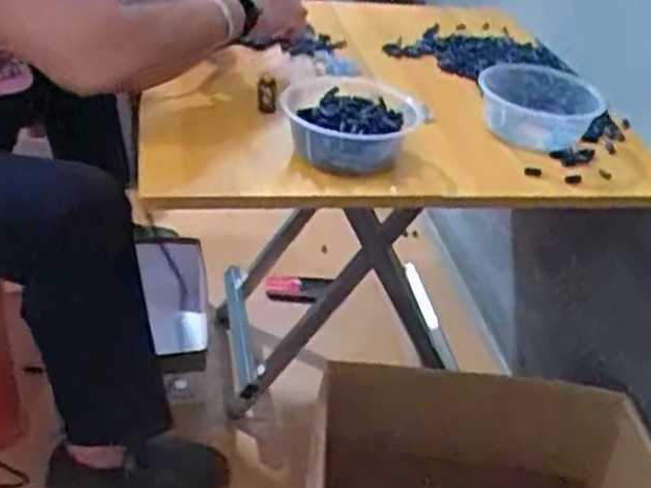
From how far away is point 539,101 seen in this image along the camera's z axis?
1.008m

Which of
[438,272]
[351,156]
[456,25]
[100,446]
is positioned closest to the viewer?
[351,156]

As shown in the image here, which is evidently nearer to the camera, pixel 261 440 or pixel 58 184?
pixel 58 184

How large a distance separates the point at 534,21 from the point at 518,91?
0.229 metres

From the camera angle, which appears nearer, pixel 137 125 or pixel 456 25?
pixel 137 125

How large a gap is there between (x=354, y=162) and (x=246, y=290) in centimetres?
61.3

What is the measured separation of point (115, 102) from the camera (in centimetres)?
98.3

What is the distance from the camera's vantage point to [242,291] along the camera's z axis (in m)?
1.390

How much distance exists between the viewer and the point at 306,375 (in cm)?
122.4

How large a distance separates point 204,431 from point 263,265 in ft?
0.998

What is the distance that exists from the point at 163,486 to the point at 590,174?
0.691 meters

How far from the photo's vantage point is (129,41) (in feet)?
3.199

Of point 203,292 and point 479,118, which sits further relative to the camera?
point 203,292

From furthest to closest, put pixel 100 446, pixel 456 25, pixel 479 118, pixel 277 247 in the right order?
pixel 277 247, pixel 456 25, pixel 100 446, pixel 479 118

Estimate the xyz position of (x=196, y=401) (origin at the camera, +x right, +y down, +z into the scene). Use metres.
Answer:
(-0.212, 0.260, 1.310)

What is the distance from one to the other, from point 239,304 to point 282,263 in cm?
18.0

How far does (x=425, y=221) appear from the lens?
1.704m

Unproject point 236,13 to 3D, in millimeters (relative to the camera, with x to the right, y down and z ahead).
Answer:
(-116, -302, 1038)

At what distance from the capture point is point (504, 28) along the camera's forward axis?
1.263m

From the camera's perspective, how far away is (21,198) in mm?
983

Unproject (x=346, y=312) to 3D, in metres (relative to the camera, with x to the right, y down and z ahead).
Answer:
(0.045, 0.148, 1.705)

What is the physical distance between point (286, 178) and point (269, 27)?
219 mm

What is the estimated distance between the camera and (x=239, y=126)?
40.07 inches
